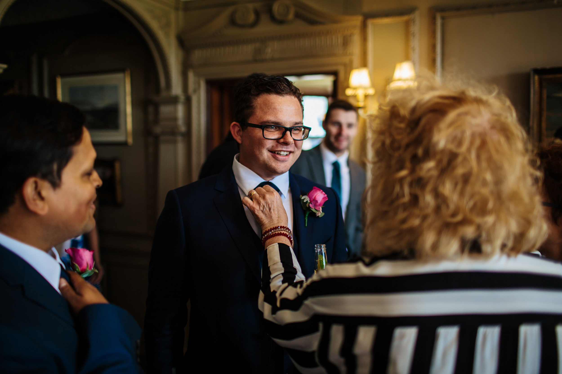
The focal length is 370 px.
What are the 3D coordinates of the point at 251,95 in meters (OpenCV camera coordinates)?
(-0.12, -0.37, 1.50)

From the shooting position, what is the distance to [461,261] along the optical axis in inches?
31.6

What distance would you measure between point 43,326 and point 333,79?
3.82 m

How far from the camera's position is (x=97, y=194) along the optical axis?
533cm

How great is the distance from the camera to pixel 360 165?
3.96m

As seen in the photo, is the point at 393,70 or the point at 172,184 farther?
the point at 172,184

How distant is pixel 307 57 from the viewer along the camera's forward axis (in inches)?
158

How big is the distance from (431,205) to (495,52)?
3.46 metres

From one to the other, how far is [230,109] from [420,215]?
425 centimetres

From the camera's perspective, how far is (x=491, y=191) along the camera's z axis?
0.80m

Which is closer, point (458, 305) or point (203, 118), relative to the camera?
point (458, 305)

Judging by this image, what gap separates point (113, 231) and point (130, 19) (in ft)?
8.58

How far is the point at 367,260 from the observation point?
0.88m

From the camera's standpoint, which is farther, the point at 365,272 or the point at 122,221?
the point at 122,221

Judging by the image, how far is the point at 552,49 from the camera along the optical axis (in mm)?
3359

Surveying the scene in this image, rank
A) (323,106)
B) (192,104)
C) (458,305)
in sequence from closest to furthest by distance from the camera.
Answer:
(458,305), (192,104), (323,106)

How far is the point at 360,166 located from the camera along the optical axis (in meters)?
3.69

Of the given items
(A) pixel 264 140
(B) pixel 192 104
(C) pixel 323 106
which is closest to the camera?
(A) pixel 264 140

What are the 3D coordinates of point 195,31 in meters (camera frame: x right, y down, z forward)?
(-1.00, -1.83, 4.39)

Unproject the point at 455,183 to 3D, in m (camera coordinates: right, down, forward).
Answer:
(0.37, -0.01, 0.80)

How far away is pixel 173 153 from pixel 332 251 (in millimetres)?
3353

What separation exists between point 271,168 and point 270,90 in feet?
1.01

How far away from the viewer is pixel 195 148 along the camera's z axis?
451cm
